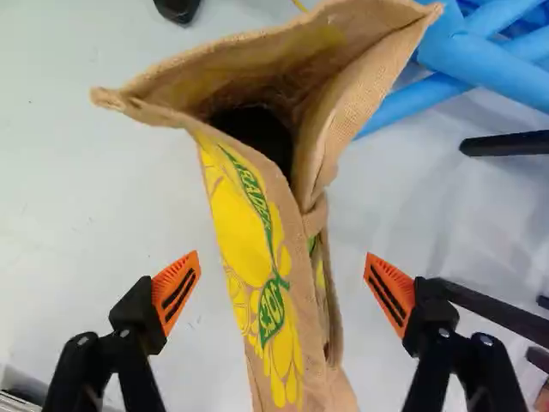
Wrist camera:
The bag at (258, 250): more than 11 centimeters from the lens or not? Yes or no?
Yes.
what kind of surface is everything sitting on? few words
a plain whitish surface
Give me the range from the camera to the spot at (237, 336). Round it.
Looks like 46 centimeters.
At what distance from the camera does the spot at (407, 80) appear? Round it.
Maybe 45 centimeters.
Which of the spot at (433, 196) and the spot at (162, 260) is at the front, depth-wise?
That's the spot at (162, 260).
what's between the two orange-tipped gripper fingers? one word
bag
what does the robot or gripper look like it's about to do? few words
grasp the bag
